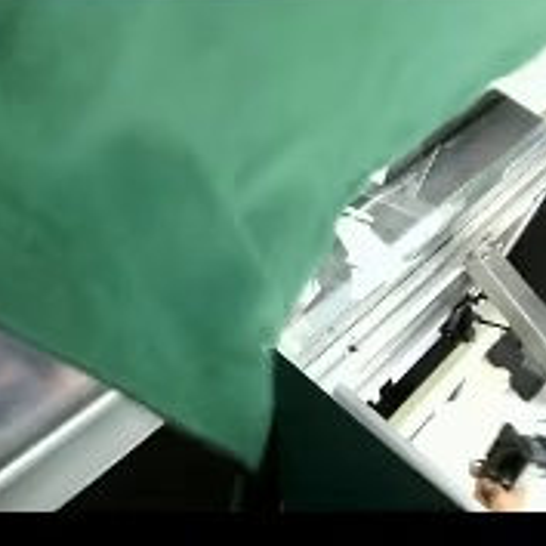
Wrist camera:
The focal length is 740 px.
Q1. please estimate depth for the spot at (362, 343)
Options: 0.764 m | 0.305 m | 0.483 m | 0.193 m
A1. 0.483 m

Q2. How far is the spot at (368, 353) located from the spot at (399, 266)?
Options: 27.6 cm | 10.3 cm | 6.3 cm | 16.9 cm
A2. 6.3 cm

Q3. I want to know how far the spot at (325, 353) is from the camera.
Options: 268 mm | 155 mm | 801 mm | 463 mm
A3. 463 mm

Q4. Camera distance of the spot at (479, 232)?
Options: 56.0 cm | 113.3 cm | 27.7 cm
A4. 56.0 cm

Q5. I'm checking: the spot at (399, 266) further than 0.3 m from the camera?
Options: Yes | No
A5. Yes

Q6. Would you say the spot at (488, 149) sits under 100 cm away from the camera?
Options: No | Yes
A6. Yes

